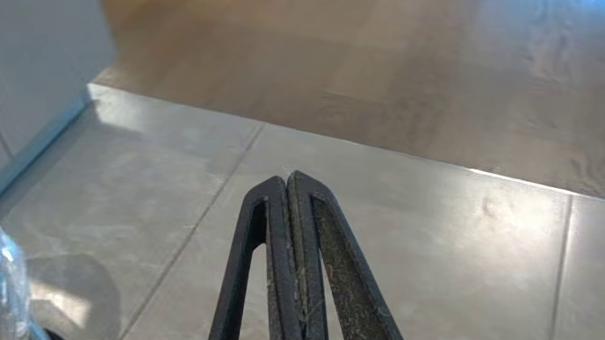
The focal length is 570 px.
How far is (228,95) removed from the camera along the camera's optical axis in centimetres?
123.6

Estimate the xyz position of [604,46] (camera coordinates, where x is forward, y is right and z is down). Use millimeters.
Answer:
(1328, 656, -267)

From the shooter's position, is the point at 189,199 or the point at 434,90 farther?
the point at 434,90

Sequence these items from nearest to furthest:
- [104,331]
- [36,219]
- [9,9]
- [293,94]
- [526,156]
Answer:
[104,331], [9,9], [36,219], [526,156], [293,94]

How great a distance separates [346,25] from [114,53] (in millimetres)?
568

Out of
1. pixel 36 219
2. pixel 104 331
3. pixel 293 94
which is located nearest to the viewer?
pixel 104 331

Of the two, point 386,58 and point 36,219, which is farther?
point 386,58

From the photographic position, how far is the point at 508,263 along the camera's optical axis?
0.912 meters

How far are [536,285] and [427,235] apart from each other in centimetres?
17.9

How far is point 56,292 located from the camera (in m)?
0.878

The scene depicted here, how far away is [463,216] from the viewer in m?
0.981

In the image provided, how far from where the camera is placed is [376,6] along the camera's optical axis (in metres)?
1.477

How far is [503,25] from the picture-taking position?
4.591 feet

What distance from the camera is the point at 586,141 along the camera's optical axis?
1.113 meters

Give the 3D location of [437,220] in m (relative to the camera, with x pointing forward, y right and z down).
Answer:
(0.976, 0.225, 0.089)

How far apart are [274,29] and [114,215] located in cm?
65.9

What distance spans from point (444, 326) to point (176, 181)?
0.539 metres

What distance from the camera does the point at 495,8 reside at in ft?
4.757

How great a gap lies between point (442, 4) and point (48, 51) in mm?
952

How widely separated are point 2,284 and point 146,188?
18.20 inches

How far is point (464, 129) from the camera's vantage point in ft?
3.744

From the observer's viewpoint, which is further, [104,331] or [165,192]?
[165,192]

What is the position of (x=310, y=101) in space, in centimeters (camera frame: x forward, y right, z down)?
(121.4, 1.2, -14.1)
